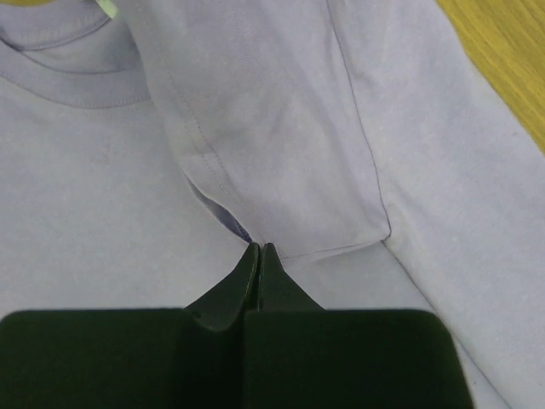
From the lens, the point at (286,192) is about 183 millimetres away.
The distance between the lens and the point at (14,128) is 201 millimetres.
Between the point at (180,129) and the point at (286,192), the distance is 65 millimetres.
From the viewpoint of this photo, the point at (381,245) is 196 millimetres away.
The straight-line distance between the point at (97,303) and the point at (2,167) is 102 millimetres.
Measured from the camera, the point at (2,167) is 203 millimetres away.
Taking depth into account, the point at (174,252) and the point at (381,245) are 124 millimetres apart.
The z-distance from the camera to the point at (174,252) is 203 millimetres.
